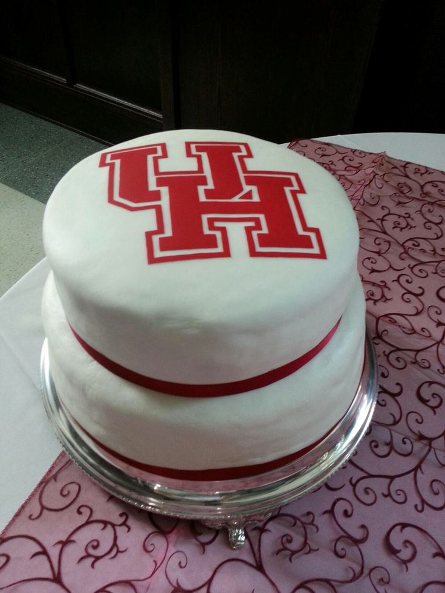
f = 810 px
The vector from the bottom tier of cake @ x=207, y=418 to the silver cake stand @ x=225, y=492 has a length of 11 centimetres.
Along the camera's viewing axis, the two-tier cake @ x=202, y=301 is 68 centimetres out.
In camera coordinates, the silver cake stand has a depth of 80 centimetres.
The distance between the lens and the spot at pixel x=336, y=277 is 72 centimetres.
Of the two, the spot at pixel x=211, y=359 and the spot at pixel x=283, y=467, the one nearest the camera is the spot at pixel x=211, y=359.
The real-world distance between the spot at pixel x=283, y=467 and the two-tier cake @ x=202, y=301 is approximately 23 centimetres.
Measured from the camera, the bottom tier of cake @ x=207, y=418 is 73 centimetres away.
